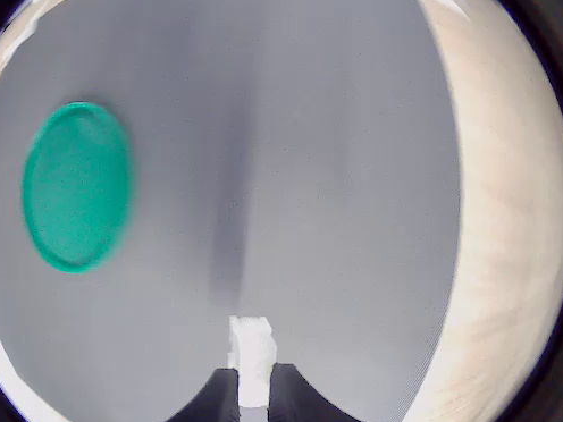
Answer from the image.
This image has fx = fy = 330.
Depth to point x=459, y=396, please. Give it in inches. About 5.1 inches
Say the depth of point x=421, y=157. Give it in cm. About 12.8 centimeters
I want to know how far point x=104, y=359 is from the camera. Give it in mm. About 126 millimeters
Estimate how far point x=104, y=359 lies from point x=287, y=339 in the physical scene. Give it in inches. About 3.9 inches
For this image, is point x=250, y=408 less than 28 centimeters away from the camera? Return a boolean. True
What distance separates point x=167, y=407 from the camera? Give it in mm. About 126 millimeters
